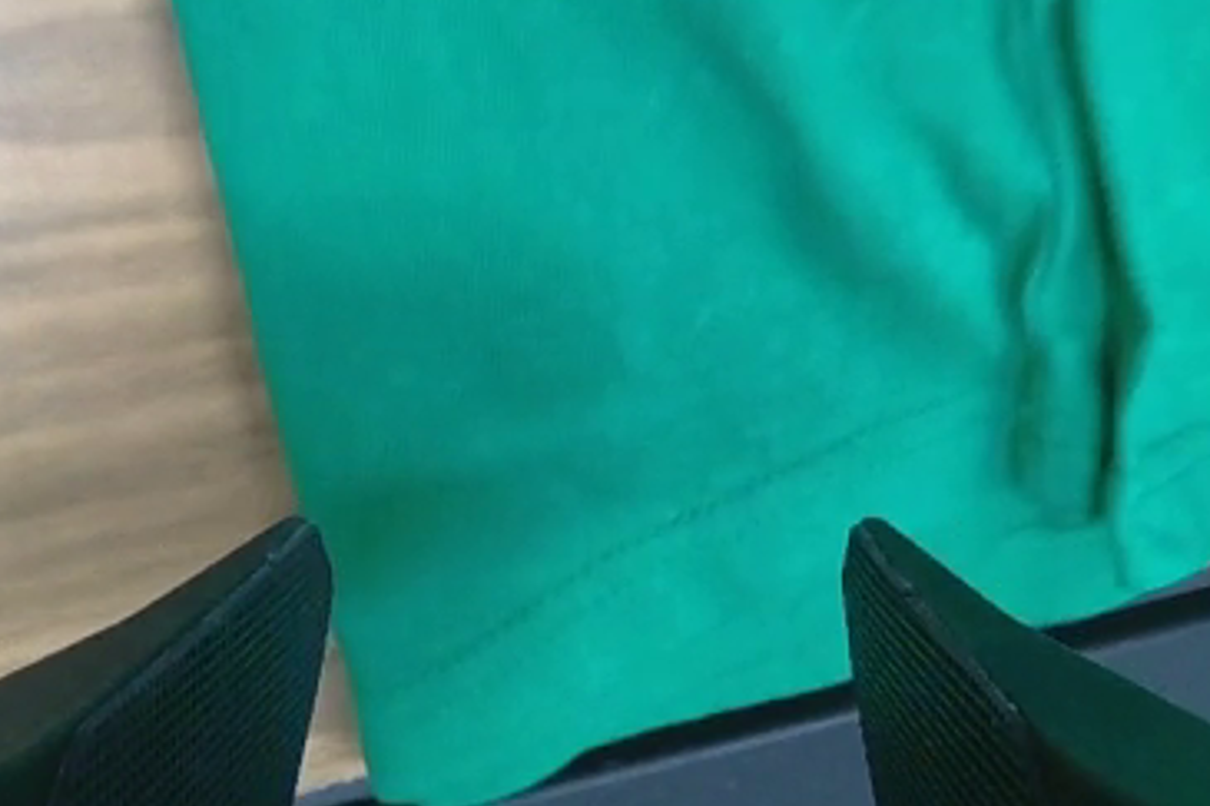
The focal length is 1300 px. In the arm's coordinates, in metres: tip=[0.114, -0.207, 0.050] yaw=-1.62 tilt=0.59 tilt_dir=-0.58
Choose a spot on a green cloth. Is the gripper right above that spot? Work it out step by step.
Green cloth: pixel (949, 58)
Where the gripper would land: (497, 427)
Gap right in the image: about 0.069 m
Gap up in the image: about 0.047 m
Image right, in the arm's axes = (cos(yaw), sin(yaw)) = (cos(-1.62), sin(-1.62)) = (-0.049, -0.999)
Image up, in the arm's axes = (-sin(yaw), cos(yaw)) = (0.999, -0.049)
Move = gap right * image right + gap up * image up = 0.069 * (-0.049, -0.999) + 0.047 * (0.999, -0.049) = (0.044, -0.071) m
New position = tip + move = (0.114, -0.207) + (0.044, -0.071) = (0.158, -0.278) m
Distance to move = sqrt(0.044^2 + (-0.071)^2) = 0.084 m
Lined up (within 0.02 m)? 0.084 >= 0.02, so no
